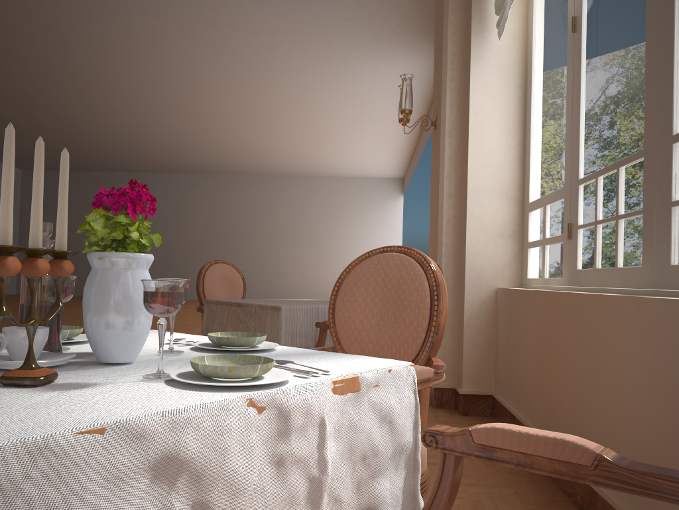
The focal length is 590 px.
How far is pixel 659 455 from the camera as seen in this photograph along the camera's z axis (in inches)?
63.0

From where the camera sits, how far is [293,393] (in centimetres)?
80

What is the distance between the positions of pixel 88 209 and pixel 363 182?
8804 millimetres

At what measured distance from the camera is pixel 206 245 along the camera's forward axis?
18.5 m

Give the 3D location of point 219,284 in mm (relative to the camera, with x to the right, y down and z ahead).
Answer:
(-847, 157, 4138)

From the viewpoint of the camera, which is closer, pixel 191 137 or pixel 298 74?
pixel 298 74

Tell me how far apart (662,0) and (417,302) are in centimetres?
135

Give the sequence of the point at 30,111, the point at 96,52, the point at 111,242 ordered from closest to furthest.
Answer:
1. the point at 111,242
2. the point at 96,52
3. the point at 30,111

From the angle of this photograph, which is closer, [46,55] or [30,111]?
[46,55]

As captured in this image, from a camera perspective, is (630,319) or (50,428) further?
(630,319)

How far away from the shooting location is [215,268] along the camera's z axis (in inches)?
163

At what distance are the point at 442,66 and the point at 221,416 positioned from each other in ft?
12.0

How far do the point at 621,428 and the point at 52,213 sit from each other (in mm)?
19836

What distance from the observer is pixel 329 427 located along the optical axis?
859 millimetres

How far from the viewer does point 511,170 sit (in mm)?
3672

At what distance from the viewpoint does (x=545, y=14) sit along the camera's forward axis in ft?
11.0

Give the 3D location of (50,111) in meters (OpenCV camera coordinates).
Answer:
(-5.81, -3.03, 11.82)

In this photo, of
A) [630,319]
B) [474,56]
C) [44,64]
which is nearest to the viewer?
[630,319]

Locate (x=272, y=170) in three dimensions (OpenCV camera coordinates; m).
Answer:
(-2.03, -2.75, 17.75)

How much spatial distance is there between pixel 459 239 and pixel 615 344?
2001 mm

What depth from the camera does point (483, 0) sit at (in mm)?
3711

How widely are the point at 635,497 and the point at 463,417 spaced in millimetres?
1894

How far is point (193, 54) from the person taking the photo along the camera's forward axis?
8.54 meters
